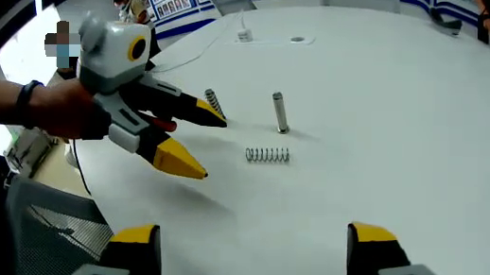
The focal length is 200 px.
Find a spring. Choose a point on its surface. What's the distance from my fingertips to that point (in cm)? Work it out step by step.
Where the fingertips would meet: pixel (260, 224), depth ≈ 12.5 cm
Spring: pixel (266, 155), depth ≈ 24.1 cm
Ahead = object depth - fingertip depth = 24.1 - 12.5 = 11.6 cm
Right of the fingertips ≈ 1.0 cm
Down from the fingertips ≈ -3.5 cm
Straight-line distance = sqrt(ahead^2 + right^2 + down^2) = sqrt(11.6^2 + 1.0^2 + (-3.5)^2) = 12.2 cm
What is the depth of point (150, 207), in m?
0.221
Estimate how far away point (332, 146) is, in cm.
22.8
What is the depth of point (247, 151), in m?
0.247
